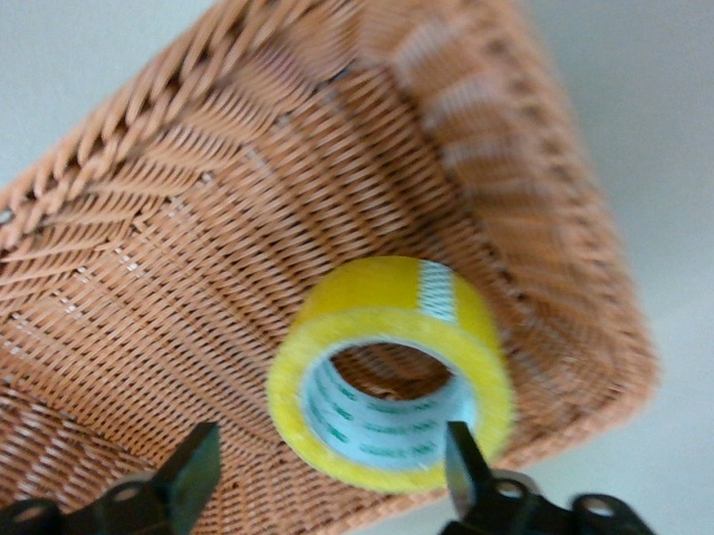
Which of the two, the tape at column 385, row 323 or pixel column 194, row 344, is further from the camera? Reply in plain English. Pixel column 194, row 344 is the more distant one.
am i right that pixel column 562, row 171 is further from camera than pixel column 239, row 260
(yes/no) No.
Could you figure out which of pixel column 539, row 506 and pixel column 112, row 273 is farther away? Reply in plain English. Pixel column 112, row 273, it's more distant.
